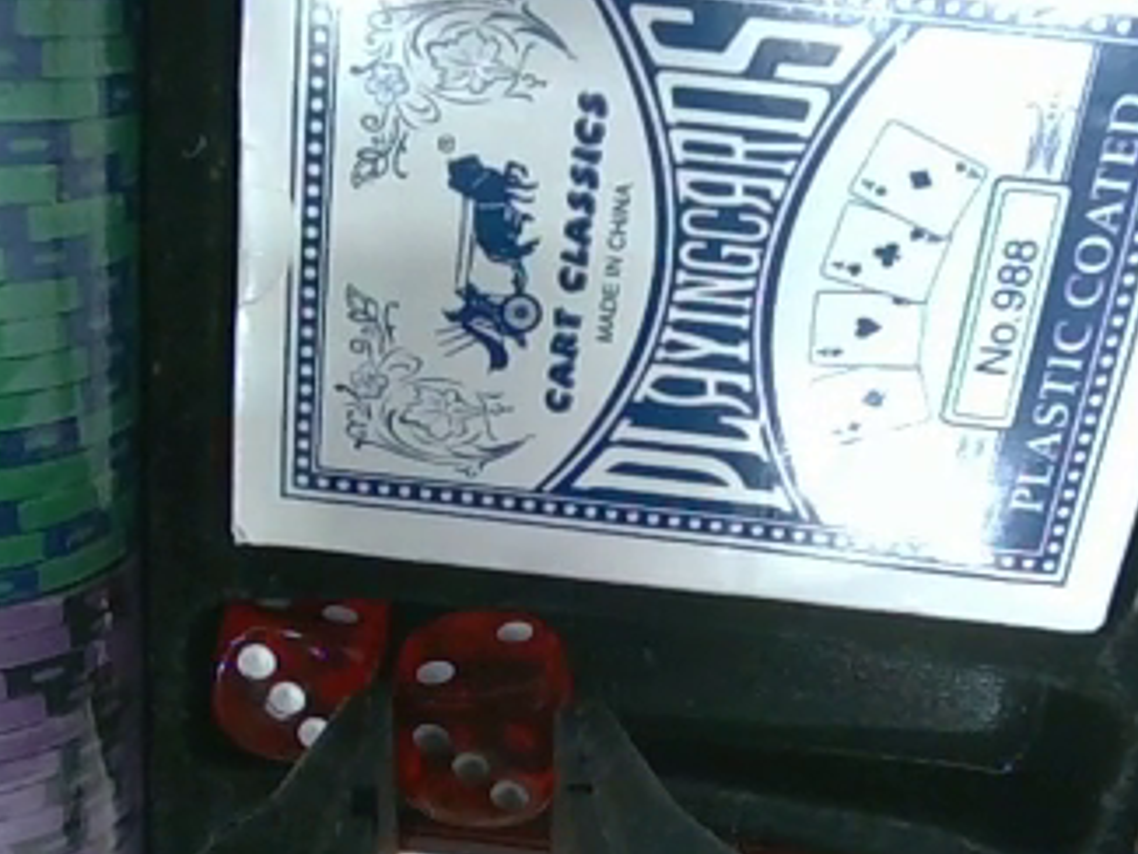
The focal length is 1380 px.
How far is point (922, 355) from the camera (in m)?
0.129
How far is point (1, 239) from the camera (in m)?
0.117
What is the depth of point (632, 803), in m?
0.107
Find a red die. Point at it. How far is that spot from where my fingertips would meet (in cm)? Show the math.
Where the fingertips would meet: pixel (478, 725), depth: about 14.9 cm
Red die: pixel (477, 694), depth: about 14.9 cm
Forward = object depth - fingertip depth = 14.9 - 14.9 = 0.0 cm
Right of the fingertips: about 0.0 cm
Down from the fingertips: about -0.3 cm
Straight-line distance = sqrt(forward^2 + right^2 + down^2) = sqrt(0.0^2 + 0.0^2 + (-0.3)^2) = 0.3 cm
